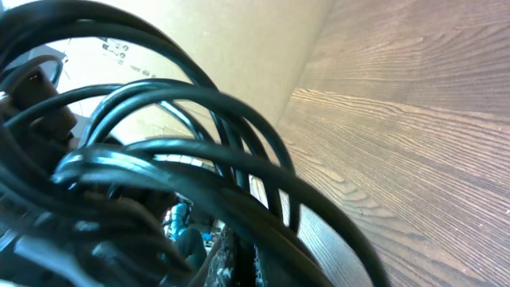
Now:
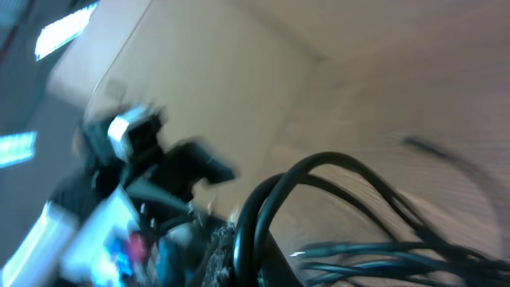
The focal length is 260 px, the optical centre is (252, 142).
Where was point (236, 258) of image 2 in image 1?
on the gripper
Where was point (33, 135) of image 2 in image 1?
hidden
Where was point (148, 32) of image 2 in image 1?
out of view
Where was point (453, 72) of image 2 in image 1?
out of view
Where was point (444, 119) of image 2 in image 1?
out of view
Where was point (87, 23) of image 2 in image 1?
out of view
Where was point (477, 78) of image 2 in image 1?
out of view
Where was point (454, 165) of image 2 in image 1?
out of view
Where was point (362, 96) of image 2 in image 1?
[440, 0]
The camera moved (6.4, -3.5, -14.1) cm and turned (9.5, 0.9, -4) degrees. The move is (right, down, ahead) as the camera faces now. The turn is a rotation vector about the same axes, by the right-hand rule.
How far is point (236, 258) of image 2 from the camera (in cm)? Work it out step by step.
Match in image 1: it moves with the camera, so can't triangulate
Depth by eye ~ 6.7 cm
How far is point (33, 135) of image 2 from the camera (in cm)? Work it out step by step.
Match in image 1: hidden, so can't triangulate
Depth by eye ~ 250.1 cm
